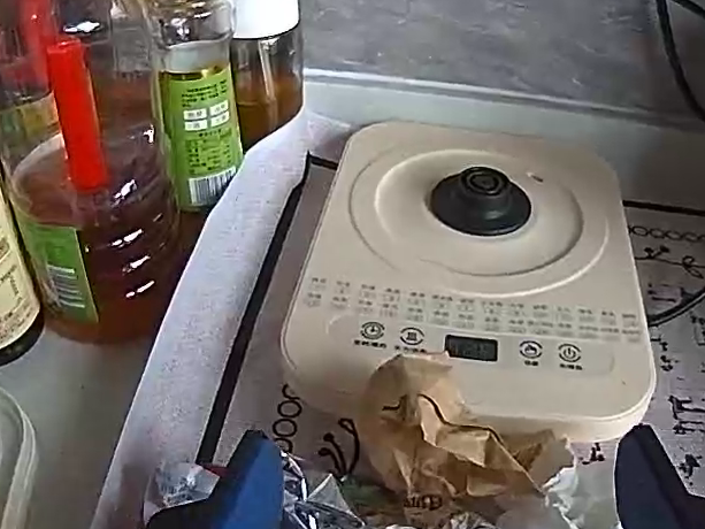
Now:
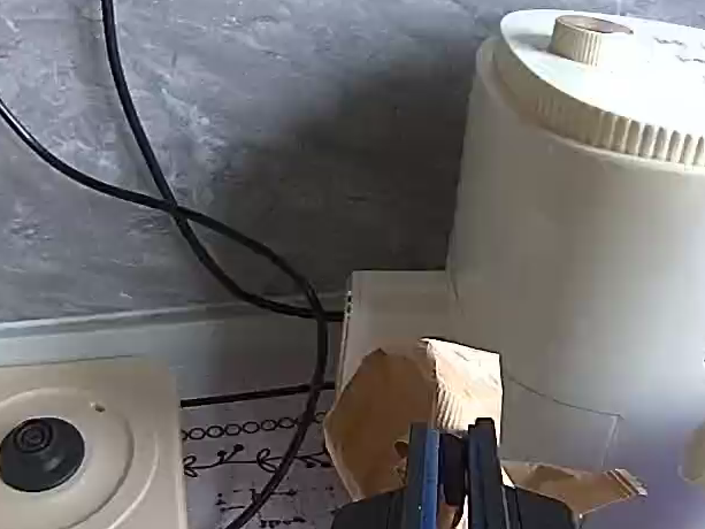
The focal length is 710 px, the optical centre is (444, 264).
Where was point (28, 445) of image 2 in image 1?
[477, 187]
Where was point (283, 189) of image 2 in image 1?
out of view
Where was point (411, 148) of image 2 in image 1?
out of view
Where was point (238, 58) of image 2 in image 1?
out of view
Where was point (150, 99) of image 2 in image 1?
out of view
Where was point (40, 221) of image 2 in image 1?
out of view
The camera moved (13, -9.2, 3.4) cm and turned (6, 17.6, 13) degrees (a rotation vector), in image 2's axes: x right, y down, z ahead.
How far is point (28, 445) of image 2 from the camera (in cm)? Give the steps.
In image 1: (477, 187)
Lens distortion: too large to triangulate
Estimated depth ≈ 33.6 cm
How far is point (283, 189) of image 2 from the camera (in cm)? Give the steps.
In image 1: out of view, so can't triangulate
Estimated depth ≈ 42.3 cm
